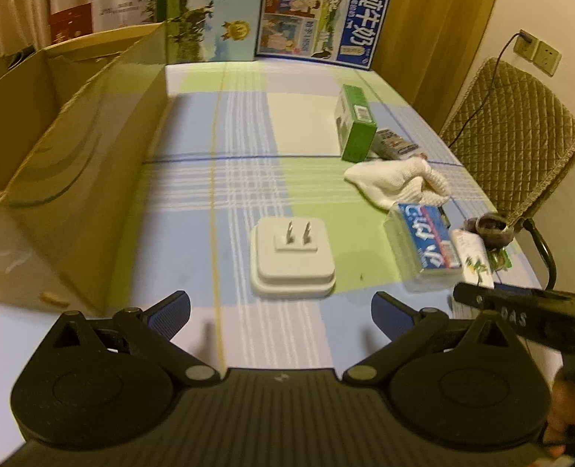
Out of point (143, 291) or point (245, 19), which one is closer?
point (143, 291)

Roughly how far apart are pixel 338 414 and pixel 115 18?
62.3 cm

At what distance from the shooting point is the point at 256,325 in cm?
19.0

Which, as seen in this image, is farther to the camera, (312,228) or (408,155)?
(408,155)

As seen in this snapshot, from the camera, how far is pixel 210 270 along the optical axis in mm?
212

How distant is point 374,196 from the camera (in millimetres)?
278

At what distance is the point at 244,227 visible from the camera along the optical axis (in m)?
0.244

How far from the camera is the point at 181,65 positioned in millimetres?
455

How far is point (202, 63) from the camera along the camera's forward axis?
47.1cm

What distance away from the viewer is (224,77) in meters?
0.434

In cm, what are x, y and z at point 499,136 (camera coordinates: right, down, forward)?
(63.5, -28.2, 60.8)

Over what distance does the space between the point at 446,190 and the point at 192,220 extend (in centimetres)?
26.3

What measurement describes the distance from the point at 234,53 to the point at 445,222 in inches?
19.65

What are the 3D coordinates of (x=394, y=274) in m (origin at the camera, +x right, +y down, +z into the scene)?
(0.097, 0.037, 0.237)

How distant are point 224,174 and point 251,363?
0.629ft

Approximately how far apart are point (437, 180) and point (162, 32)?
37.6cm

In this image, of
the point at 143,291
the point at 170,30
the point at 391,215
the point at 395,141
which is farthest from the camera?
the point at 170,30

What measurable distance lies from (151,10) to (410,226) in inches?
22.06

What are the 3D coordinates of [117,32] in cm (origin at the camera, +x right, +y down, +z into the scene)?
(-22.9, -27.1, 24.5)

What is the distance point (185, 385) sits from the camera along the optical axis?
0.184ft

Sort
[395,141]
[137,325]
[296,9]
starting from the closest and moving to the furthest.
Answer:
[137,325], [395,141], [296,9]

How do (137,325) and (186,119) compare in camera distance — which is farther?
(186,119)

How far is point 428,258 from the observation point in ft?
0.690
